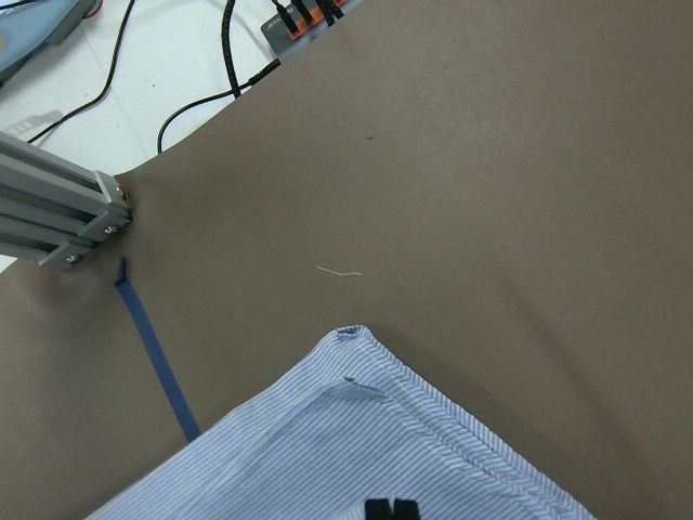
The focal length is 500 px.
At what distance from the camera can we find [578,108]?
0.273m

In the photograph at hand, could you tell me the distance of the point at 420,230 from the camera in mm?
285

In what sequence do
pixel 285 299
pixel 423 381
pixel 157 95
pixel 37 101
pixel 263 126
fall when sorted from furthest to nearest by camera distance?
pixel 37 101 → pixel 157 95 → pixel 263 126 → pixel 285 299 → pixel 423 381

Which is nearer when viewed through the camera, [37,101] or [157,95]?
[157,95]

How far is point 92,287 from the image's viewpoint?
336mm

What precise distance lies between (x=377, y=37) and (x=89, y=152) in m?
0.329

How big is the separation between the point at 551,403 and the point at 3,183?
0.968 feet

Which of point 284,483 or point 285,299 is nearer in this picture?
point 284,483

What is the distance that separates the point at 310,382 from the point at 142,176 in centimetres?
18.2

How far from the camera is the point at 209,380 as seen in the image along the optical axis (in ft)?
0.995

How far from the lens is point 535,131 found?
0.911 ft

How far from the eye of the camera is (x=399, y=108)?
301 mm

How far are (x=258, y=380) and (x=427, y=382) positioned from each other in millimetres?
101

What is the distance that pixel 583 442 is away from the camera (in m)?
0.245

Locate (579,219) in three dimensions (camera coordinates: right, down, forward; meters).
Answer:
(0.122, -0.021, 0.264)

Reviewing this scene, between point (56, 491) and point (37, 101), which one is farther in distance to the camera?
point (37, 101)

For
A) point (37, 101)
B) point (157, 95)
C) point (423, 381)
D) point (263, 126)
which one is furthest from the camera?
point (37, 101)

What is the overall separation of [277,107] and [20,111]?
36.8cm

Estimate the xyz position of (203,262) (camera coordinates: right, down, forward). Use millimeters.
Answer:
(-92, 3, 318)

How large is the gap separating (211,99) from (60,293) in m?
0.216

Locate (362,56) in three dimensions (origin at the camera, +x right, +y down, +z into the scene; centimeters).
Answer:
(0.9, -12.6, 31.3)

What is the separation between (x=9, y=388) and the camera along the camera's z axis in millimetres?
342

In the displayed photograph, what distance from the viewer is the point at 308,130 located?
314 mm
